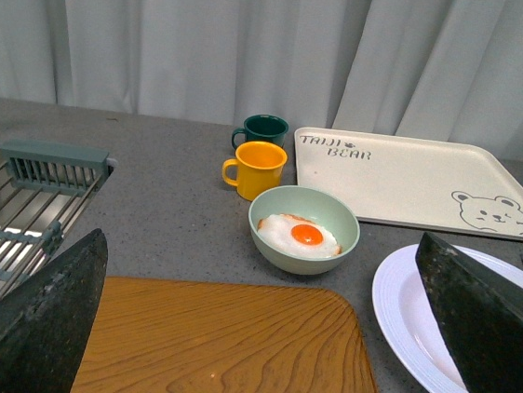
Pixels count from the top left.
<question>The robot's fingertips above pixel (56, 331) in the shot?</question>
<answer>Yes.</answer>
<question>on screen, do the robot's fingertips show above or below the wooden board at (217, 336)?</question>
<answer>Above.</answer>
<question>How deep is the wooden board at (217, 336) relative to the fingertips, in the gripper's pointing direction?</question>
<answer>0.155 meters.</answer>
